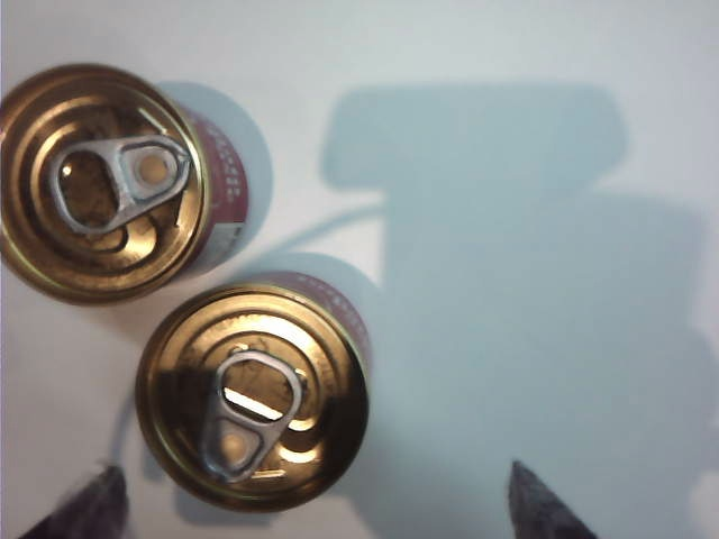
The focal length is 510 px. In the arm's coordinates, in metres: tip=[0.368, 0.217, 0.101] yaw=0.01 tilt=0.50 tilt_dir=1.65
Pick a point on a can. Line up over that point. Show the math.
Can: pixel (124, 184)
Spot straight below the gripper: (332, 421)
Error right in the image: about -0.047 m
Error up in the image: about 0.054 m
Image right, in the arm's axes = (cos(yaw), sin(yaw)) = (cos(0.01), sin(0.01)) = (1.000, 0.010)
Image up, in the arm's axes = (-sin(yaw), cos(yaw)) = (-0.010, 1.000)
Move = error right * image right + error up * image up = -0.047 * (1.000, 0.010) + 0.054 * (-0.010, 1.000) = (-0.048, 0.054) m
New position = tip + move = (0.368, 0.217) + (-0.048, 0.054) = (0.320, 0.271) m
Distance to move = sqrt((-0.048)^2 + 0.054^2) = 0.072 m
Lined up to begin with (within 0.02 m)? 0.072 >= 0.02, so no
